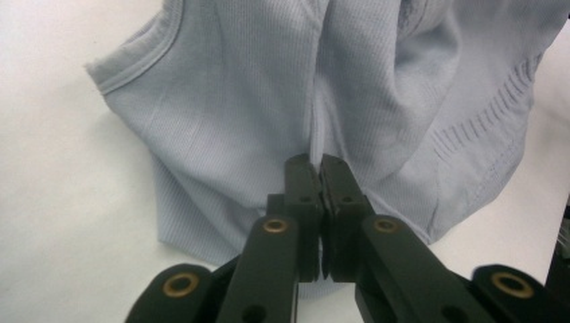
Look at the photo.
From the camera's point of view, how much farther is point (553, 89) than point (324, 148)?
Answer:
around 191 mm
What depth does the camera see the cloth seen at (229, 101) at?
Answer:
around 111 mm
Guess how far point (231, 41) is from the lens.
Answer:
around 98 mm
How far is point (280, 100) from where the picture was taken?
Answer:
around 101 mm
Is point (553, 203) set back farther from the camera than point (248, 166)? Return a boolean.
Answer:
true
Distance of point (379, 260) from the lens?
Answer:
around 60 mm
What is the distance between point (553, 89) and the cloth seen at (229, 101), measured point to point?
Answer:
around 366 mm
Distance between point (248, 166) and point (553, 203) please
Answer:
around 270 mm
